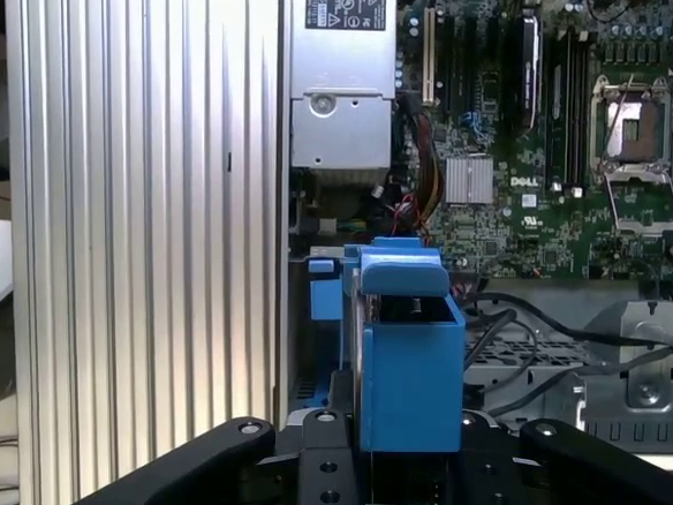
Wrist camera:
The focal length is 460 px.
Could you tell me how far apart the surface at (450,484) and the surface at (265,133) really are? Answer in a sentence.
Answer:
A straight line from the surface at (450,484) to the surface at (265,133) would be 40.2 cm long.
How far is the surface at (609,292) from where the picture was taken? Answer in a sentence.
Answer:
The surface at (609,292) has a depth from the camera of 44.2 cm.
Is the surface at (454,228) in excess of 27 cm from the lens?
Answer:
yes
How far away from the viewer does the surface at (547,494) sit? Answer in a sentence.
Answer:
The distance from the camera to the surface at (547,494) is 10.8 cm.
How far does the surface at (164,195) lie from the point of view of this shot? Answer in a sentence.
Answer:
The estimated depth of the surface at (164,195) from the camera is 45.8 cm.
